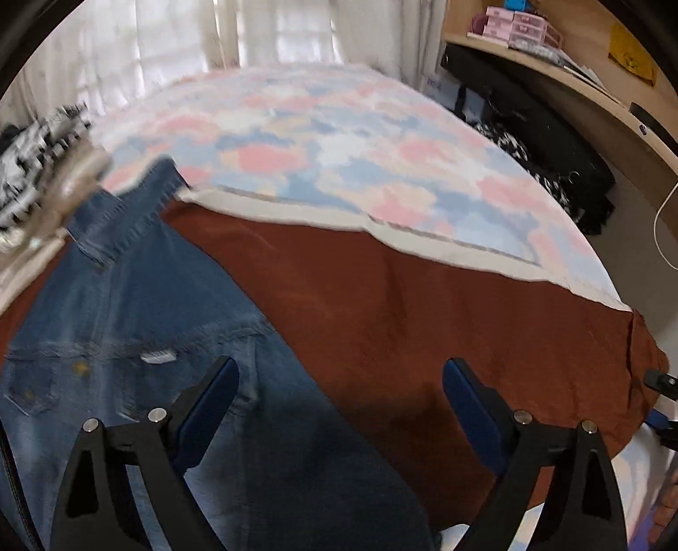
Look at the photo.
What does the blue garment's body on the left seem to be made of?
Denim
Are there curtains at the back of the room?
Yes, pale ones
depth check: the spot at <266, 447> vs the spot at <385, 263>, which is farther
the spot at <385, 263>
From where the camera is, is the spot at <248, 353> the more distant one compared to the spot at <119, 217>? (Y/N)
N
What distance separates the brown cloth at <405, 304> from the camera?
194 mm
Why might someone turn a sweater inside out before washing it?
To protect the outside from fading and pilling
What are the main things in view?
A gripper, a garment, a bed, curtains, a black bag, a wooden shelf and small pink drawers
Which of the spot at <187, 308> or the spot at <239, 397> is the shorter distance from the camera?
the spot at <239, 397>
